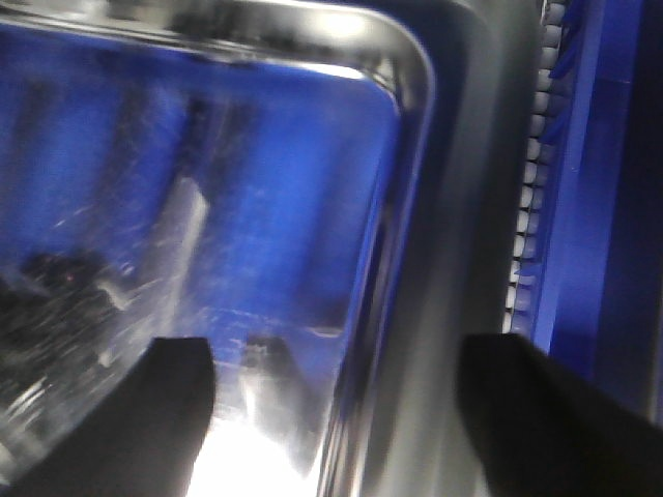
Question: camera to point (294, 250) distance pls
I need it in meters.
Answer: approximately 0.219 m

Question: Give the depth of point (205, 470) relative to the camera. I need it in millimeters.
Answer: approximately 203 mm

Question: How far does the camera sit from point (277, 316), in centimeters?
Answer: approximately 21.4 cm

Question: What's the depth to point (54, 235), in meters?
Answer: approximately 0.227 m

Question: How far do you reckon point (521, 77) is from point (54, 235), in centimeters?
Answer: approximately 20.3 cm

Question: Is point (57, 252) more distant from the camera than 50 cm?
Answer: no

